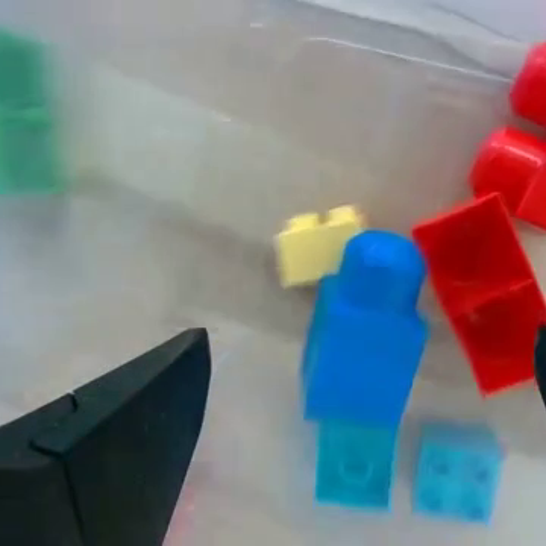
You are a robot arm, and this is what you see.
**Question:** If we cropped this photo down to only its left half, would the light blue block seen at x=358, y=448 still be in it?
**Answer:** no

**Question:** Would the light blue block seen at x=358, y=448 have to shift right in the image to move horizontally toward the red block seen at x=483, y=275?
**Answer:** yes

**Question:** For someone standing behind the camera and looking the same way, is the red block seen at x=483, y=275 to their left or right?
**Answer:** right

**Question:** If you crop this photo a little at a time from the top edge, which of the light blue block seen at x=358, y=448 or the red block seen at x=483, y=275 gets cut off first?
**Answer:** the red block

